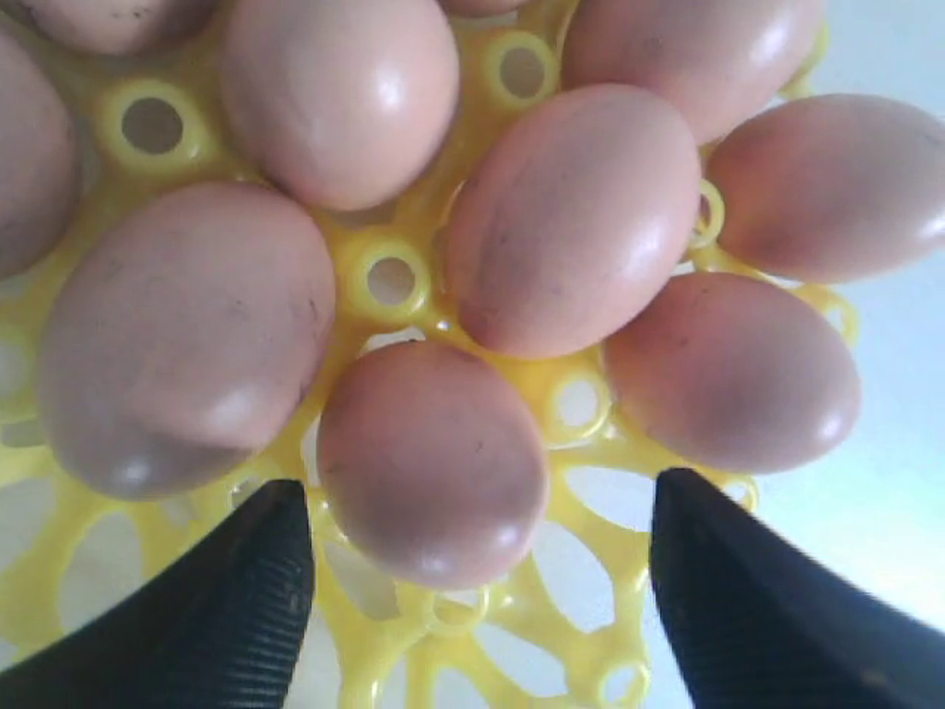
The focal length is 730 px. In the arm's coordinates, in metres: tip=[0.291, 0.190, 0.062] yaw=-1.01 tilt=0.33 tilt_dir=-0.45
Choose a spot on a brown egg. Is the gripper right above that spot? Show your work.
Brown egg: pixel (431, 451)
Spot straight below the gripper: (476, 525)
Error right in the image ≈ -0.007 m
Error up in the image ≈ 0.013 m
Image right, in the arm's axes = (cos(yaw), sin(yaw)) = (cos(-1.01), sin(-1.01)) = (0.532, -0.847)
Image up, in the arm's axes = (-sin(yaw), cos(yaw)) = (0.847, 0.532)
Move = error right · image right + error up · image up = -0.007 · (0.532, -0.847) + 0.013 · (0.847, 0.532) = (0.007, 0.013) m
New position = tip + move = (0.291, 0.190) + (0.007, 0.013) = (0.298, 0.203) m
Distance to move = √(0.007² + 0.013²) = 0.015 m
Lined up (within 0.02 m)? 0.015 < 0.02, so yes
